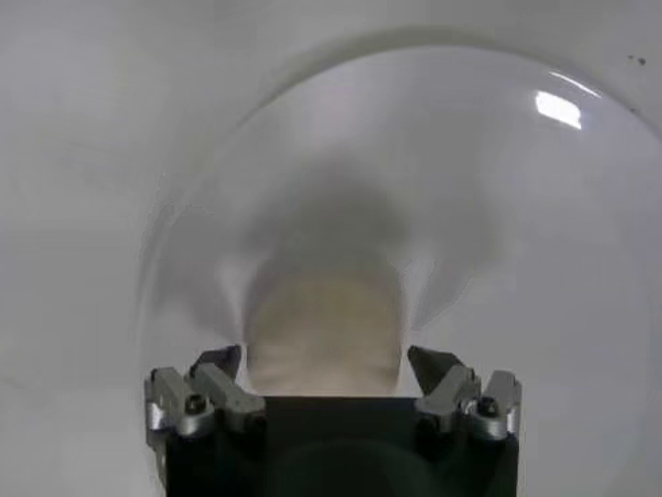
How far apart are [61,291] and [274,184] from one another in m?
0.131

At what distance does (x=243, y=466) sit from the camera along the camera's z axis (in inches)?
4.97

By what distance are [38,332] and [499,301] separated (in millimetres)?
257

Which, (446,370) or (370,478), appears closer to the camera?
(370,478)

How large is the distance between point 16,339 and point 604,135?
1.097ft

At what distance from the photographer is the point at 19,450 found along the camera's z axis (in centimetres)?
23.1

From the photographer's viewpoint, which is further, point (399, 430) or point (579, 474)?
point (579, 474)

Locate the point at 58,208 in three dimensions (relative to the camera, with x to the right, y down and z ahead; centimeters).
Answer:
(-15.0, -2.2, 23.3)

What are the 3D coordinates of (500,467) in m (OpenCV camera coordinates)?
(0.051, 0.066, 0.135)

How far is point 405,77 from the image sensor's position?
22.7cm

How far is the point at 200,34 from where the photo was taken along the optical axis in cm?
24.0

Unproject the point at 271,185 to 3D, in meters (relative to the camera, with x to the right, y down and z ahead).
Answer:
(-0.032, -0.033, 0.233)

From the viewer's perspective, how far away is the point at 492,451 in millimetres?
142

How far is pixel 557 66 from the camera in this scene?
0.258 m

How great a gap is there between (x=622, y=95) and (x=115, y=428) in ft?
1.126

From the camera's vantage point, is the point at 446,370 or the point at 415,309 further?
the point at 415,309

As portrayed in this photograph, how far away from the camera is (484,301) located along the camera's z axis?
0.830 feet

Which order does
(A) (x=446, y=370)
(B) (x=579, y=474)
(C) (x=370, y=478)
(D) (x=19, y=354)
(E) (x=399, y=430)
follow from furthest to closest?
1. (B) (x=579, y=474)
2. (D) (x=19, y=354)
3. (A) (x=446, y=370)
4. (E) (x=399, y=430)
5. (C) (x=370, y=478)

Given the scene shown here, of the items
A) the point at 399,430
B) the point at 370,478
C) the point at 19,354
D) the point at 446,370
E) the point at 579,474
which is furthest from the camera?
the point at 579,474

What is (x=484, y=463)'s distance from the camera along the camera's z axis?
0.446 ft

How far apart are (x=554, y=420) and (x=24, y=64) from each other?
35.7 centimetres

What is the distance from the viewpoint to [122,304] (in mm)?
237

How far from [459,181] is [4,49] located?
260 mm
